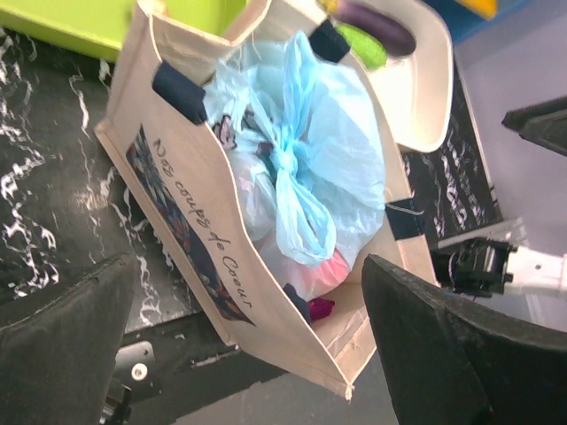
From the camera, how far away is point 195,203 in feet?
1.100

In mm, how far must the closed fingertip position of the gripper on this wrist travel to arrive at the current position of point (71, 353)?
70

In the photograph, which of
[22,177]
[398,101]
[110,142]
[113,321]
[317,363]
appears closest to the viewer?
[113,321]

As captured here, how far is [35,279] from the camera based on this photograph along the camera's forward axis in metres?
0.421

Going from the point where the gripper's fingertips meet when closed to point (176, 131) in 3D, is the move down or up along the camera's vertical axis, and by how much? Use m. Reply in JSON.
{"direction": "up", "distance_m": 0.082}

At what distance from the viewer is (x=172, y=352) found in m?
0.484

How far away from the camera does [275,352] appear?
0.385m

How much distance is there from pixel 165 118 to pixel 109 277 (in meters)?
0.201

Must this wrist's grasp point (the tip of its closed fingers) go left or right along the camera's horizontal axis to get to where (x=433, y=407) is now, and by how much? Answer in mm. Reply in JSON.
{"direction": "right", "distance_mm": 51}

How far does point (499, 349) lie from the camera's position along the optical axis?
0.232ft

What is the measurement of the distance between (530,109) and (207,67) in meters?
0.272

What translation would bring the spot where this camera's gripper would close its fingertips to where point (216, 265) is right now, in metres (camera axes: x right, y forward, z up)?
(-0.051, 0.216, -0.032)

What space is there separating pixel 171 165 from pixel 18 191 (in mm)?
237

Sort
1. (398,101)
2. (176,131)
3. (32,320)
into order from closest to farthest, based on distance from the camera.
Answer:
(32,320) < (176,131) < (398,101)

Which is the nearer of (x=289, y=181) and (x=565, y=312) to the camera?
(x=289, y=181)

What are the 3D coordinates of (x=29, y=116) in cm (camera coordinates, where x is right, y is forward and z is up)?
(-30.9, 44.1, 11.7)

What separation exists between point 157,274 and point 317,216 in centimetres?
25.9

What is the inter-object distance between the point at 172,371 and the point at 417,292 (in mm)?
454

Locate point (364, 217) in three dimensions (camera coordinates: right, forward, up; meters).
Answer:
(0.073, 0.356, -0.005)

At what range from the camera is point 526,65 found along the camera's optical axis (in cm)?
78.5

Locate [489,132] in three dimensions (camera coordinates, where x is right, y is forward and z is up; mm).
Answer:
(447, 867, 174)

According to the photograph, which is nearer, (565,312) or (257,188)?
(257,188)

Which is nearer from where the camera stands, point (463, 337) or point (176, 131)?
point (463, 337)

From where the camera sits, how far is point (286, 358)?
0.366m

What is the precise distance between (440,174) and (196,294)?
0.533 metres

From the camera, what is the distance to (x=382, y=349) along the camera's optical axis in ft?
0.431

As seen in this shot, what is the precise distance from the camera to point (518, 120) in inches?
13.09
